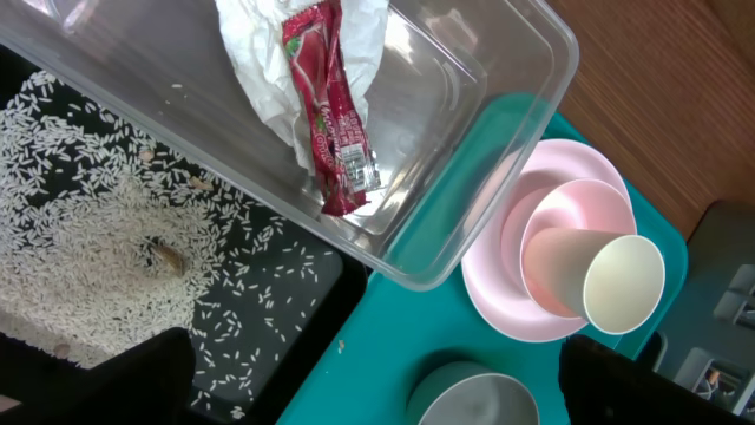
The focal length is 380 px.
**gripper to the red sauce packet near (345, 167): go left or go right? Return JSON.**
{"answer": "left"}

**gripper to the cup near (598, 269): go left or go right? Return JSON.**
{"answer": "right"}

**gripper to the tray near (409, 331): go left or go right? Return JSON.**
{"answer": "right"}

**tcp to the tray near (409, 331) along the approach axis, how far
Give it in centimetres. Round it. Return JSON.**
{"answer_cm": 19}

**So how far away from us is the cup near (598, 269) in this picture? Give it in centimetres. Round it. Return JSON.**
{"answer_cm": 27}

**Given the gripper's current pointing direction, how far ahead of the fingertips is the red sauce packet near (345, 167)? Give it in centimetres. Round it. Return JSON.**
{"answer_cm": 19}

